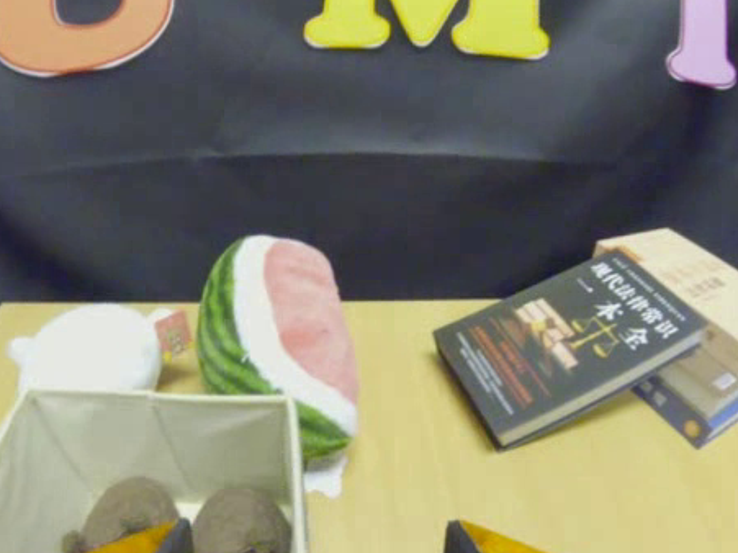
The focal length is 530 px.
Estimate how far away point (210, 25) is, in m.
0.602
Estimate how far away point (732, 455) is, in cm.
45.5
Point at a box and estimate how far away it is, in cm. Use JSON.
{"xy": [85, 437], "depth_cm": 34.7}
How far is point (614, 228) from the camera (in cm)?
83.0
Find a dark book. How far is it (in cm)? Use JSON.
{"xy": [580, 336], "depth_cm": 52.2}
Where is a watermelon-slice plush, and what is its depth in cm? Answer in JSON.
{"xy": [274, 336], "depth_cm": 44.7}
